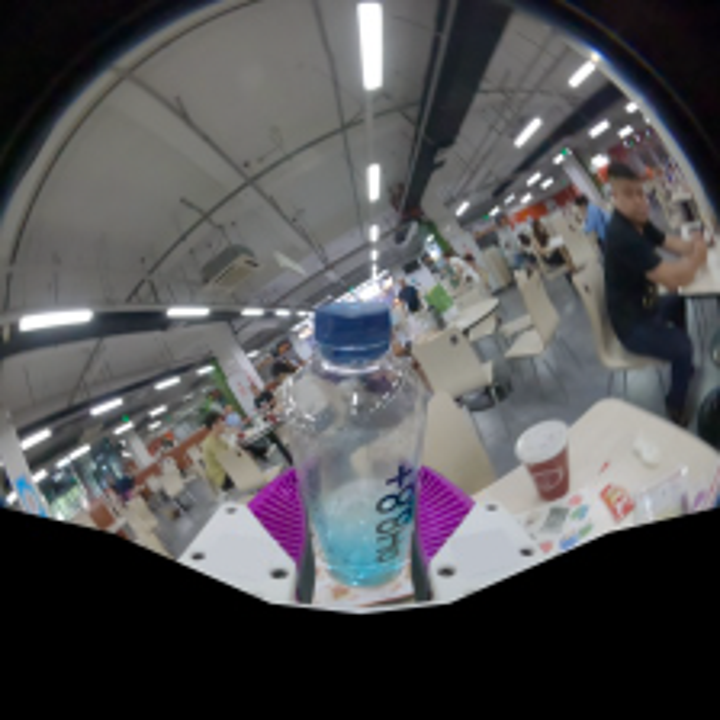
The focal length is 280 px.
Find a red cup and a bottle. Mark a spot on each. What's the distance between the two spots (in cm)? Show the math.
Red cup: at (541, 448), depth ~ 33.6 cm
Bottle: at (355, 409), depth ~ 8.8 cm
Offset in the image plane ~ 29.2 cm
Depth offset = 33.6 - 8.8 = 24.8 cm
Distance = sqrt(offset in the image plane**2 + depth offset**2) = sqrt(29.2**2 + 24.8**2) = 38.3 cm
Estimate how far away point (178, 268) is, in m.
3.80
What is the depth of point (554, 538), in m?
0.27
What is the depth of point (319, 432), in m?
0.09
